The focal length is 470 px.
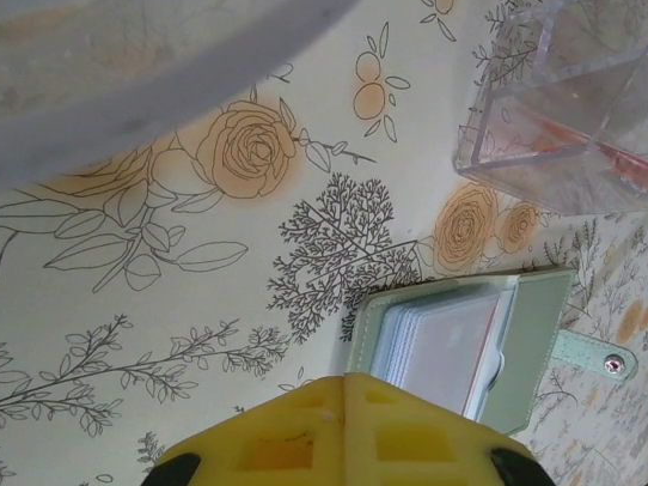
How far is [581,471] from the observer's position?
42.3cm

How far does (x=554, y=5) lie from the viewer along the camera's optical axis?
0.174 meters

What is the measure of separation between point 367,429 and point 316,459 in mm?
10

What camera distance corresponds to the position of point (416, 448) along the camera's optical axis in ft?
0.242

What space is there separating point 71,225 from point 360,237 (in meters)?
0.089

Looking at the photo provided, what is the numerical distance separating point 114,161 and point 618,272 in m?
0.330

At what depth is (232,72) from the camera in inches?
4.56

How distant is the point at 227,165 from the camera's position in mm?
124

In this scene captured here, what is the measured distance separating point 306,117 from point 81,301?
0.075 metres

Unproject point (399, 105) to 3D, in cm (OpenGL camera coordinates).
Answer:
(2.5, 4.5, -15.1)

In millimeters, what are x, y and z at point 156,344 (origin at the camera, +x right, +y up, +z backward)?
(-46, -28, -130)

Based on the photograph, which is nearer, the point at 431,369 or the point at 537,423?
the point at 431,369

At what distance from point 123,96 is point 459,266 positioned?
0.488 ft

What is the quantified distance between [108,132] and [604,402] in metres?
0.441

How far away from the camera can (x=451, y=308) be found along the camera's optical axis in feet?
0.603

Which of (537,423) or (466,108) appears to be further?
(537,423)

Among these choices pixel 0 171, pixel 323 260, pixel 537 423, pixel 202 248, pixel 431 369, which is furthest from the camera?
pixel 537 423

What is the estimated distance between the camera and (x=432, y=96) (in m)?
0.158

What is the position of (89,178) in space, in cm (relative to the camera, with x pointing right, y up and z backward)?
(-5.3, 1.4, -10.6)

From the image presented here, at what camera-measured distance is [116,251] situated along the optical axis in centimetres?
11.5

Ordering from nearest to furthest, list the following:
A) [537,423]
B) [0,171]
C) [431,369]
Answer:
[0,171] < [431,369] < [537,423]

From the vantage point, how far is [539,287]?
236 millimetres

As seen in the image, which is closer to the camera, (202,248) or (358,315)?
(202,248)
